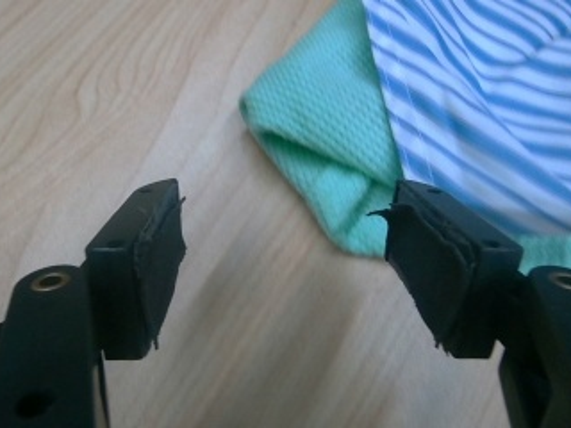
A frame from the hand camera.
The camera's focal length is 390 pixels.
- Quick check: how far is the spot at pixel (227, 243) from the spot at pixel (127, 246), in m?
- 0.056 m
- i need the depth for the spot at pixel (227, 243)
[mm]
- 127 mm
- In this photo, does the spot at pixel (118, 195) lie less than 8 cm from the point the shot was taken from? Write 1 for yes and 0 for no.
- 0
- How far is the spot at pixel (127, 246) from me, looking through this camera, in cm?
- 7.1 cm
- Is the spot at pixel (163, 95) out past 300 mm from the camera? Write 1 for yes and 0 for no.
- 0
